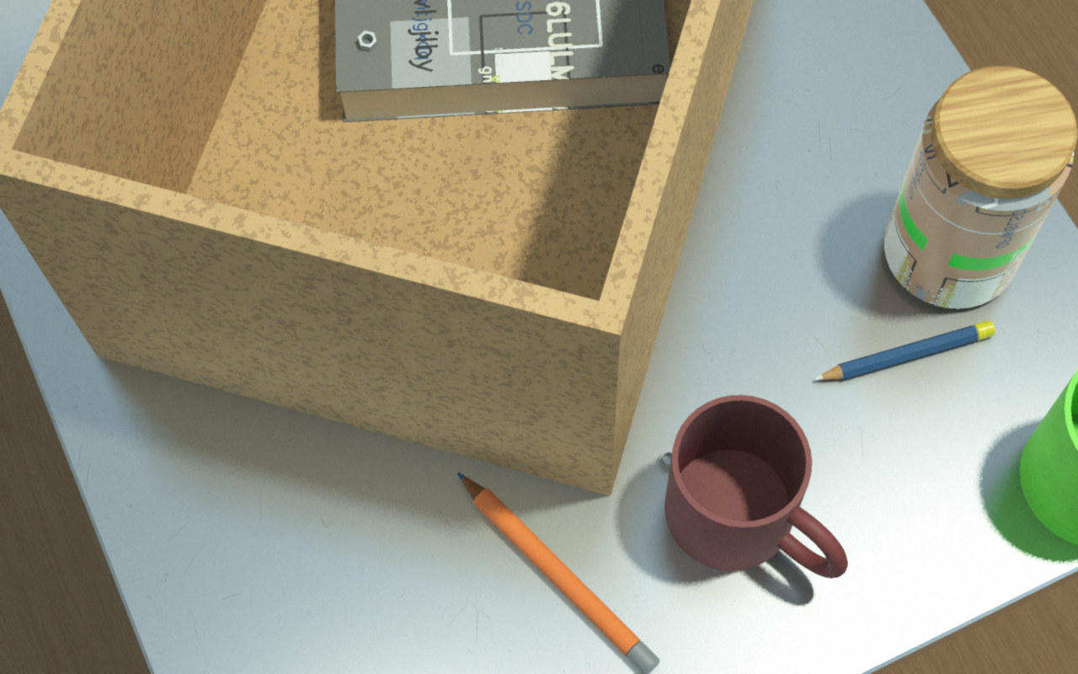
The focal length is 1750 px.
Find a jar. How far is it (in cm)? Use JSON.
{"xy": [979, 185], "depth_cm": 86.2}
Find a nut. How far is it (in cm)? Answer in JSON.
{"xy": [367, 35], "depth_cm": 101.9}
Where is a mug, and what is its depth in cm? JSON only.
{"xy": [745, 483], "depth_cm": 94.6}
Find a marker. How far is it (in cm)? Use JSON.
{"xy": [562, 576], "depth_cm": 92.0}
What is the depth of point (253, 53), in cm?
106.0
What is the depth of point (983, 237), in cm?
90.0
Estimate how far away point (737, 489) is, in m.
0.94
